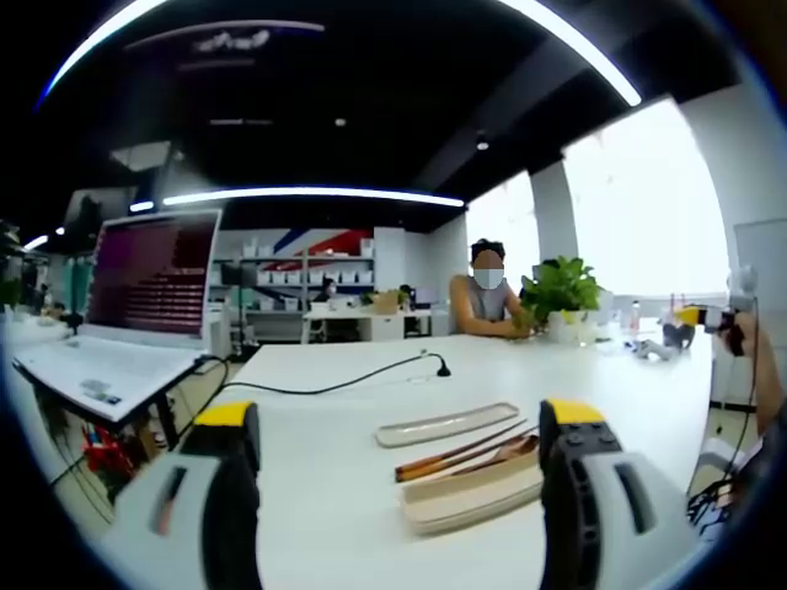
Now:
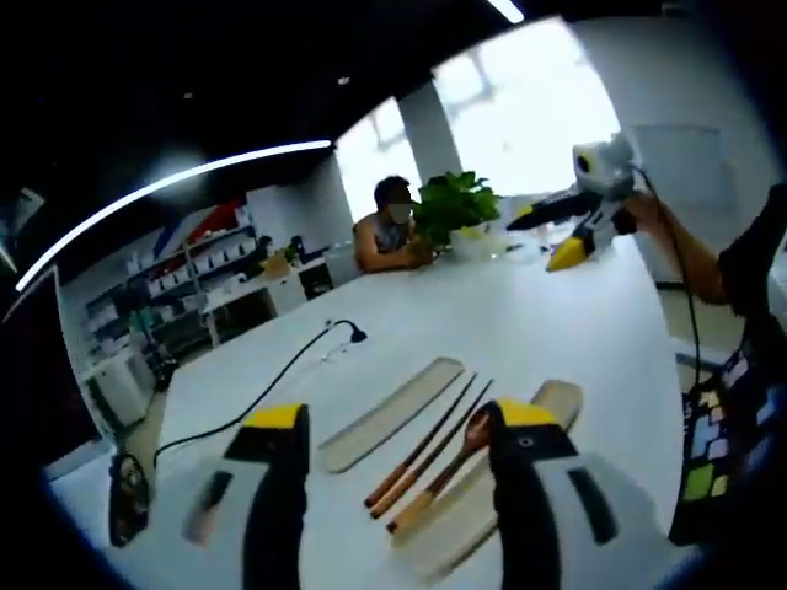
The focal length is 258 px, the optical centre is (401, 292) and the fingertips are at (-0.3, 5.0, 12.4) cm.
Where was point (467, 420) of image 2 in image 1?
[504, 445]
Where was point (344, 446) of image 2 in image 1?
[401, 433]
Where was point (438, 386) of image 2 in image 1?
[491, 419]
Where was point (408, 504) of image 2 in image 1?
[431, 479]
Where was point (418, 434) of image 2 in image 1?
[462, 442]
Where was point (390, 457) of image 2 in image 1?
[433, 449]
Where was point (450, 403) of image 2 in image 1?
[496, 432]
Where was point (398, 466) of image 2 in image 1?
[435, 455]
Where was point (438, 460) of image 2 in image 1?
[470, 461]
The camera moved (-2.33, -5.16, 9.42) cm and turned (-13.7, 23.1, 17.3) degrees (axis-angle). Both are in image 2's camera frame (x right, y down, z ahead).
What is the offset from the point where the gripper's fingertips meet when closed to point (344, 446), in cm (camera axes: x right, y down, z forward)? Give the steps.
In image 1: (401, 433)
Lens distortion: too large to triangulate
Depth by eye ≈ 27.0 cm
Right of the camera ≈ -6.9 cm
Down from the camera ≈ 19.0 cm
From the fingertips = (right, down, depth) − fingertips = (-6.9, 19.0, 27.0) − (-0.3, 5.0, 12.4) = (-6.6, 14.0, 14.6) cm
If I closed now, would that point be between the fingertips? no
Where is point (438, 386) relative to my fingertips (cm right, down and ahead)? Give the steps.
In image 1: (491, 419)
Lens distortion: too large to triangulate
Depth by eye ≈ 34.4 cm
Right of the camera ≈ 5.3 cm
Down from the camera ≈ 13.3 cm
From the fingertips = (right, down, depth) − fingertips = (5.3, 13.3, 34.4) − (-0.3, 5.0, 12.4) = (5.6, 8.3, 22.0) cm
If I closed now, would that point be between the fingertips? no
